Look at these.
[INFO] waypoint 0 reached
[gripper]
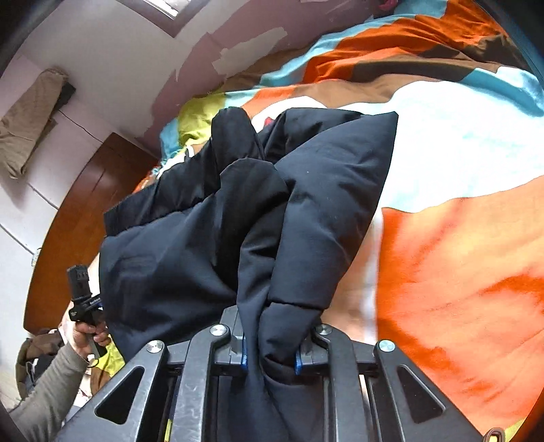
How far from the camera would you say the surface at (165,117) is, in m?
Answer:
1.056
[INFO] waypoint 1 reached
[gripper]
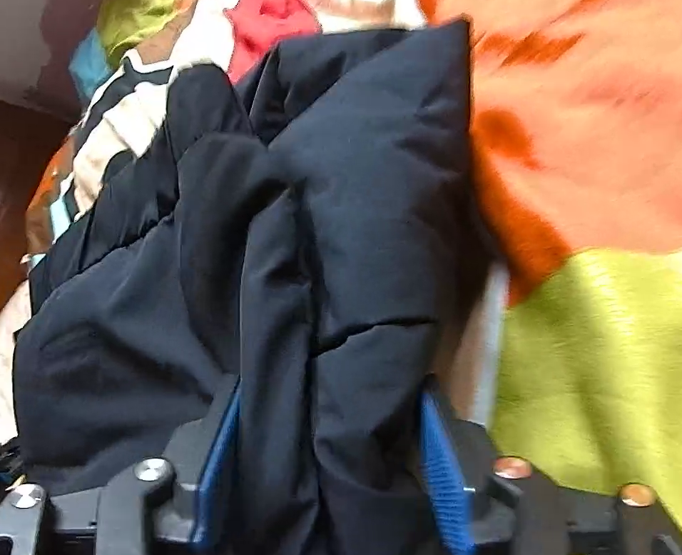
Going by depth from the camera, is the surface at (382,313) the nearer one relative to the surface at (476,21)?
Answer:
yes
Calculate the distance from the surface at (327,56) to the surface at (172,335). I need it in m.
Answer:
0.133
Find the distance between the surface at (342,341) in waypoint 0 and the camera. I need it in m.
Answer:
0.073
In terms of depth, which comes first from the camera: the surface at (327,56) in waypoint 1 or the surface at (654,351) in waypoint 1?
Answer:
surface at (654,351) in waypoint 1
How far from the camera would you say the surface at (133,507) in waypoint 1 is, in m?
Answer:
0.063
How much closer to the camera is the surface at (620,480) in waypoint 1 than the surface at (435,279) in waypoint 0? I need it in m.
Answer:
0.034
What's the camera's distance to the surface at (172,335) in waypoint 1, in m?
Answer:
0.156
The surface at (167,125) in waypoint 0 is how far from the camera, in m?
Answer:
0.872
